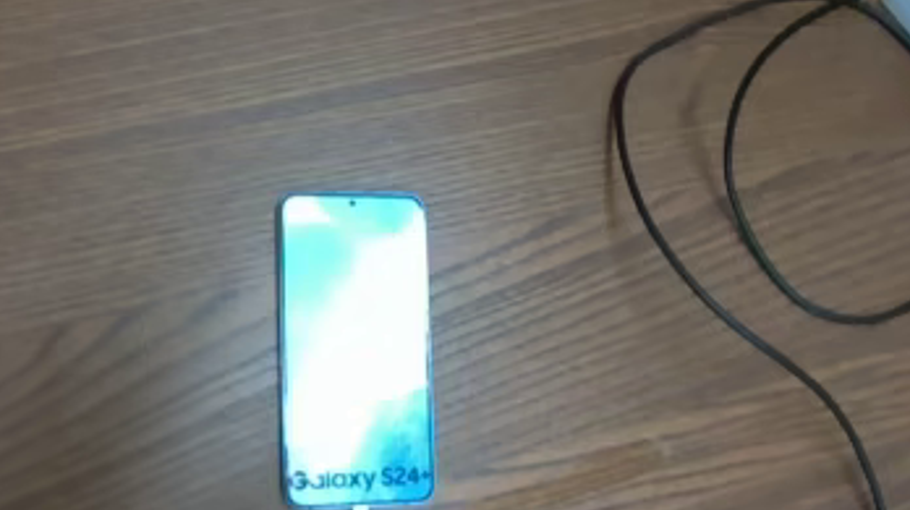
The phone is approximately 0.075 m in width.
